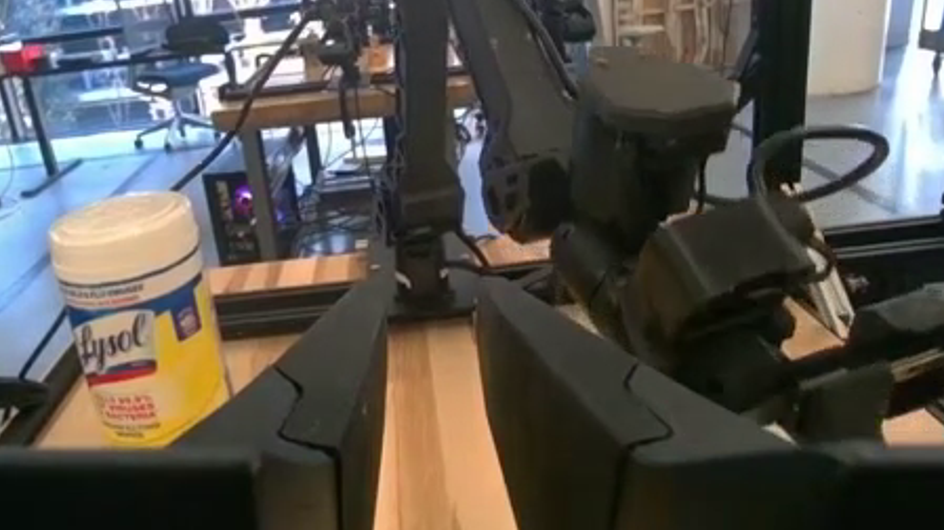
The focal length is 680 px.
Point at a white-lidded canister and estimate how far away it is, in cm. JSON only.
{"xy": [125, 242], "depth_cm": 46.7}
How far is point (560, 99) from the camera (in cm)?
40.8
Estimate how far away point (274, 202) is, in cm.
240.3
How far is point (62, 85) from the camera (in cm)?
468.1
